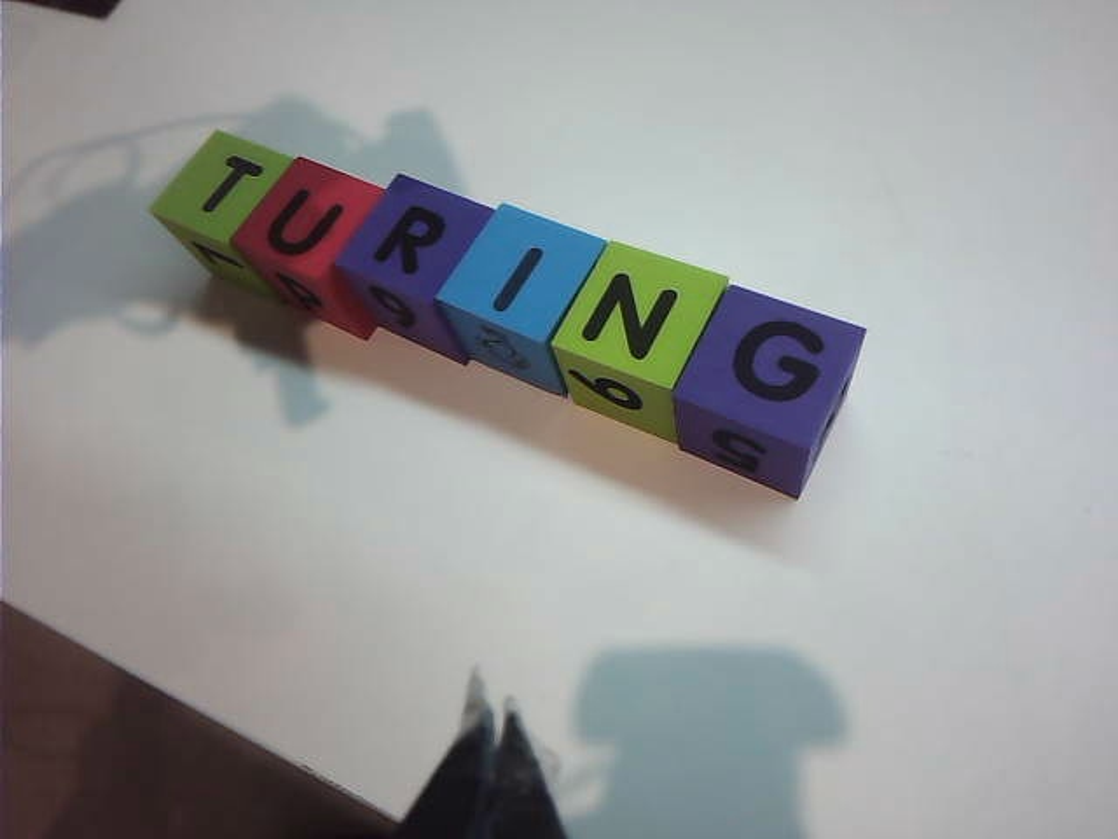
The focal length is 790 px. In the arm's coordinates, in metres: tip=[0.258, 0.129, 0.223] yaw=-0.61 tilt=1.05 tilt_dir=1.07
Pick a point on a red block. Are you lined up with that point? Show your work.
Red block: at (297, 231)
Going straight down, the gripper lands at: (647, 801)
Error right in the image ~ -0.138 m
Error up in the image ~ 0.213 m
Image right, in the arm's axes = (cos(yaw), sin(yaw)) = (cos(-0.61), sin(-0.61)) = (0.820, -0.573)
Image up, in the arm's axes = (-sin(yaw), cos(yaw)) = (0.573, 0.820)
Move = error right * image right + error up * image up = -0.138 * (0.820, -0.573) + 0.213 * (0.573, 0.820) = (0.009, 0.254) m
Goal = tip + move = (0.258, 0.129) + (0.009, 0.254) = (0.267, 0.383) m
Distance to move = sqrt(0.009**2 + 0.254**2) = 0.254 m
Lined up (within 0.02 m)? 0.254 >= 0.02, so no
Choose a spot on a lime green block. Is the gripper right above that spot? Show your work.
Lime green block: at (631, 331)
Going straight down, the gripper lands at: (647, 801)
Error right in the image ~ 0.003 m
Error up in the image ~ 0.152 m
Image right, in the arm's axes = (cos(yaw), sin(yaw)) = (cos(-0.61), sin(-0.61)) = (0.820, -0.573)
Image up, in the arm's axes = (-sin(yaw), cos(yaw)) = (0.573, 0.820)
Move = error right * image right + error up * image up = 0.003 * (0.820, -0.573) + 0.152 * (0.573, 0.820) = (0.090, 0.123) m
Goal = tip + move = (0.258, 0.129) + (0.090, 0.123) = (0.348, 0.252) m
Distance to move = sqrt(0.090**2 + 0.123**2) = 0.152 m
Lined up (within 0.02 m)? 0.152 >= 0.02, so no
